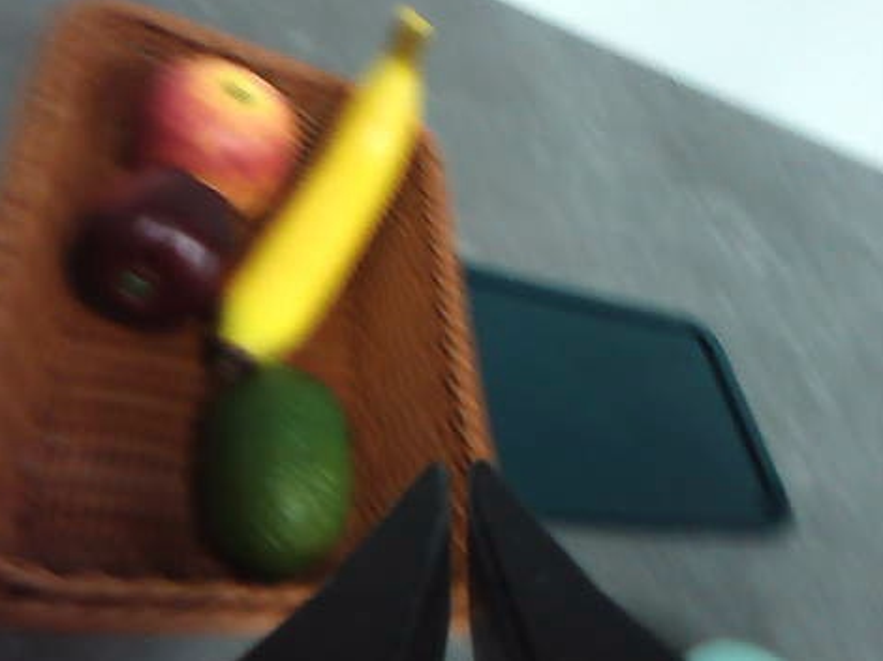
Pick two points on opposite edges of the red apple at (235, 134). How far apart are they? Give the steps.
Actual size: about 6.6 cm
Edge pixels: (152, 90), (291, 164)
Size in the image = sqrt((291 - 152)^2 + (164 - 90)^2) = 157 px
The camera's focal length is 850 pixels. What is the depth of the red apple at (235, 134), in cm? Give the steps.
Depth = focal length * actual size / size in the image = 850 * 6.6 / 157 = 35.7 cm
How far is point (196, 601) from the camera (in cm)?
26.1
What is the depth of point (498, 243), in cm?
54.1
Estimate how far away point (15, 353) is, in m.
0.289
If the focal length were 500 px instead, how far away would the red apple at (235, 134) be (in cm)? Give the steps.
Depth = focal length * actual size / size in the image = 500 * 6.6 / 157 = 21.0 cm
